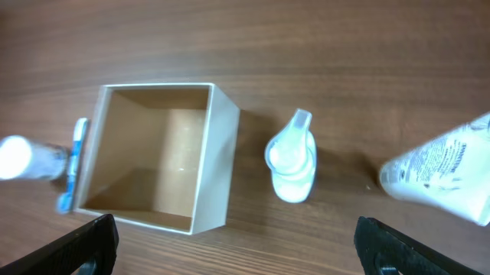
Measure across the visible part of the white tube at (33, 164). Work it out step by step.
Actual size ≈ 7.1 cm
Opposite edges: (33, 141), (33, 179)
Size in the image = 179 - 141 = 38 px
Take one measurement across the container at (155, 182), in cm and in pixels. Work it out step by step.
Actual size ≈ 21.0 cm
Opposite edges: (89, 143), (232, 163)
Size in the image = sqrt((232 - 89)^2 + (163 - 143)^2) = 144 px
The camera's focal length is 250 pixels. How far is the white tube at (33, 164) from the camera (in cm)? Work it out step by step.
Distance = focal length * actual size / size in the image = 250 * 7.1 / 38 = 46.7 cm
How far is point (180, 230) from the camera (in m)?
0.287
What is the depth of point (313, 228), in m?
0.335
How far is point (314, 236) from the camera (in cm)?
33.3
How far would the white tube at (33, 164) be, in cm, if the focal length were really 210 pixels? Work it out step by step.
Distance = focal length * actual size / size in the image = 210 * 7.1 / 38 = 39.2 cm
